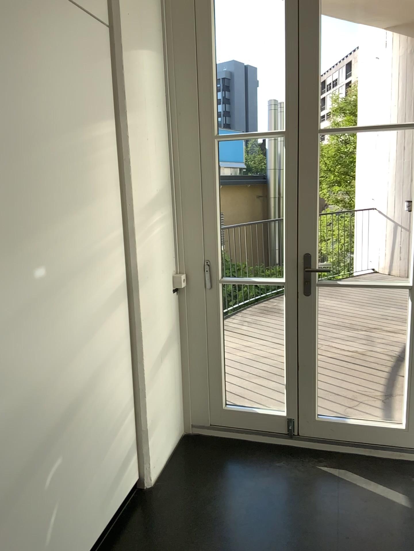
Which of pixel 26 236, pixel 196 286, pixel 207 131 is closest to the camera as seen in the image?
pixel 26 236

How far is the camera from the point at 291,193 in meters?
2.40

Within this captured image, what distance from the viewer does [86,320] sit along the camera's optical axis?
69.9 inches

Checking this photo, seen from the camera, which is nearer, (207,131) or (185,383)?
(207,131)

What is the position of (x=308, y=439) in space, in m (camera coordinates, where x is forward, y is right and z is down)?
(2.61, 0.57, 0.94)

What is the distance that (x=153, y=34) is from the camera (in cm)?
232

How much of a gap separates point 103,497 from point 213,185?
162 centimetres

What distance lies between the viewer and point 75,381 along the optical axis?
1707mm

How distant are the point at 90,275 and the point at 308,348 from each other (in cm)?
131

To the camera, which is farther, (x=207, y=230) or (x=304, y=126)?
(x=207, y=230)

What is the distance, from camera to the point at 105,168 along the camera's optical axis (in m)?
1.90

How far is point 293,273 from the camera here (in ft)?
8.15

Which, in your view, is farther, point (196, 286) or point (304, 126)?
point (196, 286)

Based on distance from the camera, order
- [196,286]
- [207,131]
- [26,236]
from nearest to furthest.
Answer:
1. [26,236]
2. [207,131]
3. [196,286]

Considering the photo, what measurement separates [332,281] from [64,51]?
1635 millimetres

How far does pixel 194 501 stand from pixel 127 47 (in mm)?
2099

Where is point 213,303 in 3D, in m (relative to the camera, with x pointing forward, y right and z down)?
(2.64, 0.03, 0.17)

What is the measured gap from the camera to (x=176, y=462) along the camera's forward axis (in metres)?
2.54

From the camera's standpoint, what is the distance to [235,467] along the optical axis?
96.7 inches

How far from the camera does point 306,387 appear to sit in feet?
8.44

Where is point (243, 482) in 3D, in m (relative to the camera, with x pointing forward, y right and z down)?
(2.32, 0.18, 1.05)

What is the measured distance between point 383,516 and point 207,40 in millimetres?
2442

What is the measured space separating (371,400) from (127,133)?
187cm
